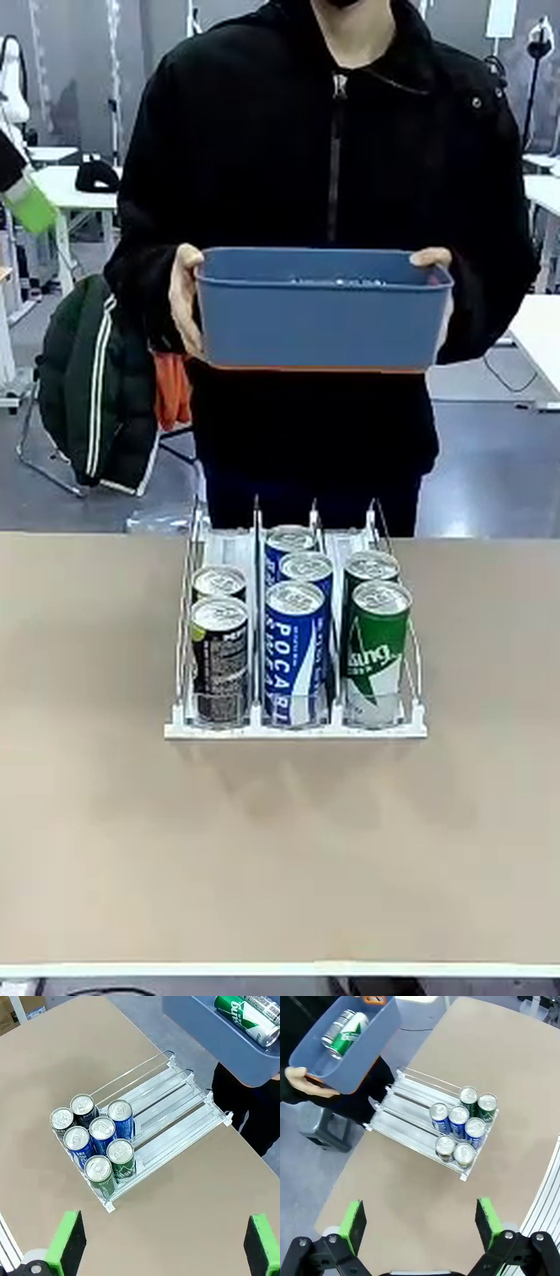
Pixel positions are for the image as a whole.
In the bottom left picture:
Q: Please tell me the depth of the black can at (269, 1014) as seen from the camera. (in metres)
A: The depth is 0.49 m.
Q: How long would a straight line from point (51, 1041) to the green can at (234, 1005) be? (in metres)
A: Looks like 0.59 m.
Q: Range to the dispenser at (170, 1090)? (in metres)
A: Around 0.79 m.
